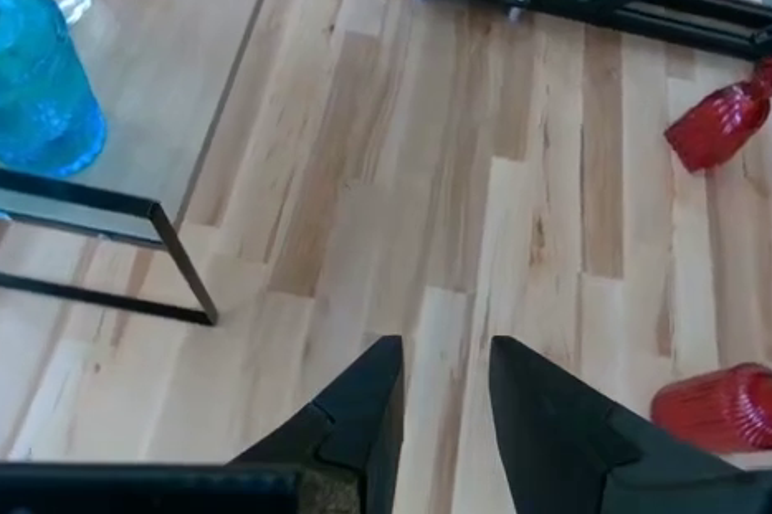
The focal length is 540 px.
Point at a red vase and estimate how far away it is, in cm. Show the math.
Position in the image: (716, 128)
Opposite edges: (716, 91), (751, 134)
Span in the image = √((751 - 716)² + (134 - 91)²) = 55 px
Real span ≈ 5.2 cm
Distance from the camera = focal length × real span / span in the image = 540 × 5.2 / 55 = 51.1 cm
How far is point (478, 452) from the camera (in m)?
0.41
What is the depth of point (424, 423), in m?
0.41
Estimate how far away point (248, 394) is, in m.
0.40
